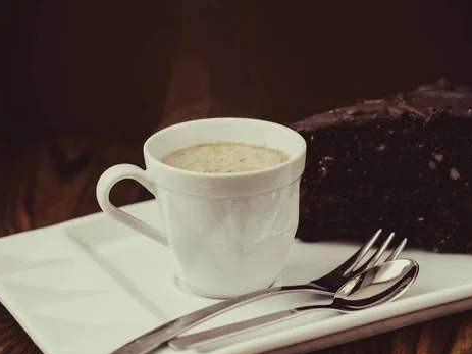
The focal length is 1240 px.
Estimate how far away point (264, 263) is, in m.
0.511
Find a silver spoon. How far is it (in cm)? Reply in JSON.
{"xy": [344, 302], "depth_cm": 49.4}
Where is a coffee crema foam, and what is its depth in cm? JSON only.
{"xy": [224, 157], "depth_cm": 52.5}
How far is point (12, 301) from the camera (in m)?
0.504
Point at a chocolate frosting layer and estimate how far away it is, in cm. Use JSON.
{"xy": [414, 109], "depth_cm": 54.5}
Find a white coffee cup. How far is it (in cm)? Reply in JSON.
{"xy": [218, 206], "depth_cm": 48.9}
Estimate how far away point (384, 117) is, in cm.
54.4
